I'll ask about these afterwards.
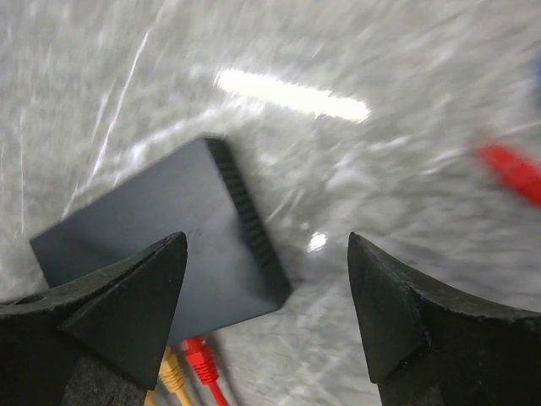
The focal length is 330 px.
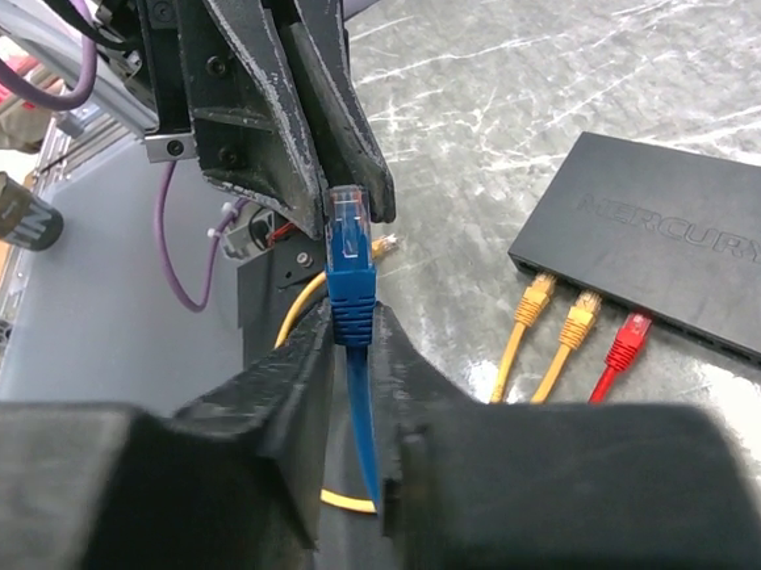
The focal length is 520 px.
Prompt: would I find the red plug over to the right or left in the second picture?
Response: right

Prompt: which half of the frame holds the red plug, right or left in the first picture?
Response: right

